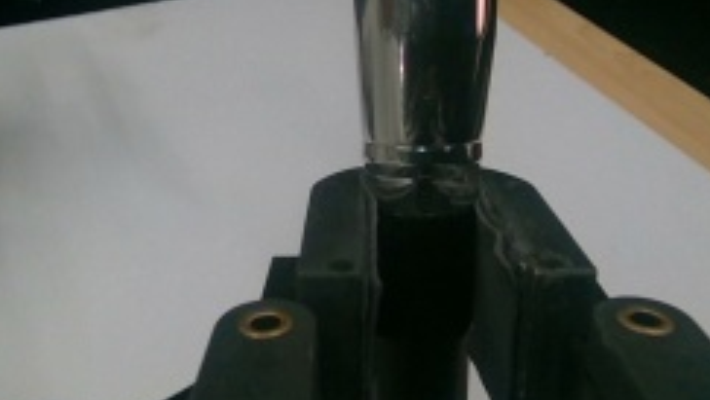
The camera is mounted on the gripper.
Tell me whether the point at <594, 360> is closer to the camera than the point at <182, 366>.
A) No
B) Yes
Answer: B
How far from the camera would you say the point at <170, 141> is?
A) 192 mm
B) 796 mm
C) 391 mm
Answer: C
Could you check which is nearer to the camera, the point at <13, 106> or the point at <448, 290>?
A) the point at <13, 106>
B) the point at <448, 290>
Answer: B
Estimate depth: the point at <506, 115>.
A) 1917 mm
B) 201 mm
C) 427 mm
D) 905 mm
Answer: C
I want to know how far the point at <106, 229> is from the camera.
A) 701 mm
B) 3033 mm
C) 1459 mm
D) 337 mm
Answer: D
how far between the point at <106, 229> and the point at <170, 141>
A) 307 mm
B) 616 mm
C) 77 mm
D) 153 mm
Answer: C
